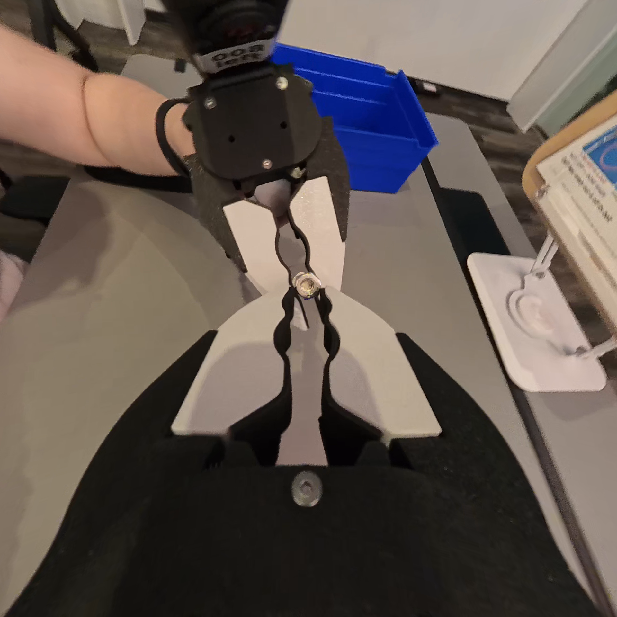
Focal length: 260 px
Input: distance the white plate-like stand near (x=531, y=320) and the surface at (x=176, y=265)
Report lengths in centimeters. Number only.
Output: 50.7
Input: Figure out whether the white plate-like stand near (x=531, y=320) or the surface at (x=519, y=116) is nearer the camera.
Output: white plate-like stand near (x=531, y=320)
Input: Given the surface at (x=176, y=265) and the surface at (x=338, y=4), return the one farther from the camera.
Output: surface at (x=338, y=4)
Input: So which is further, the surface at (x=371, y=40) or the surface at (x=128, y=117)?
Output: surface at (x=371, y=40)
Input: what is distance of the surface at (x=371, y=48) to the camera
Report lengths in centimeters. Number only.
Output: 219.3
Input: please estimate depth for the surface at (x=320, y=597)
Report lengths in centimeters. Number only.
Output: 3.7
